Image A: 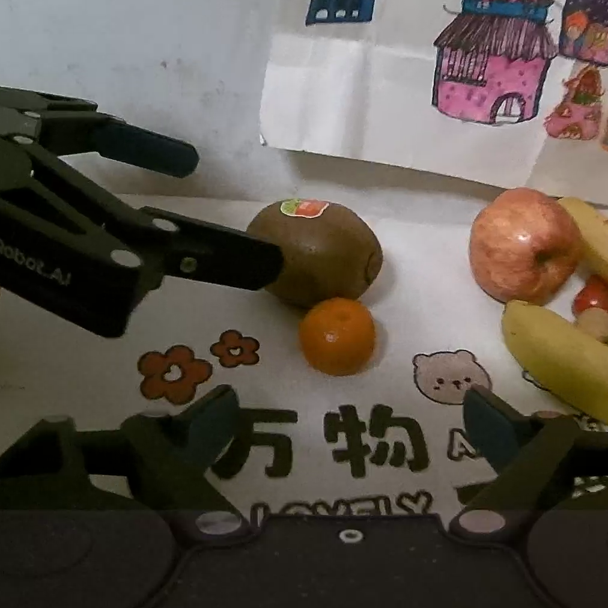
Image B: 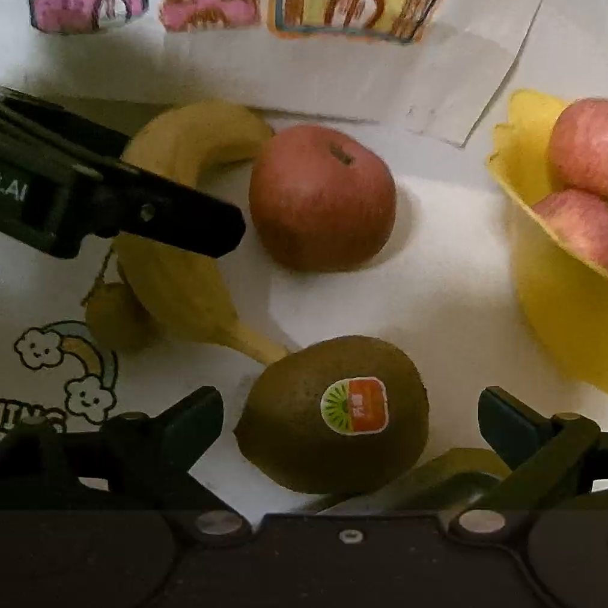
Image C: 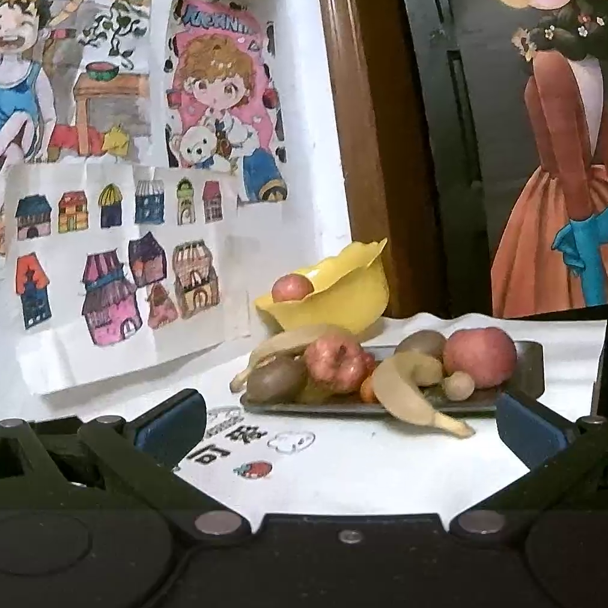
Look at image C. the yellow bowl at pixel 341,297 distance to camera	24.1 in
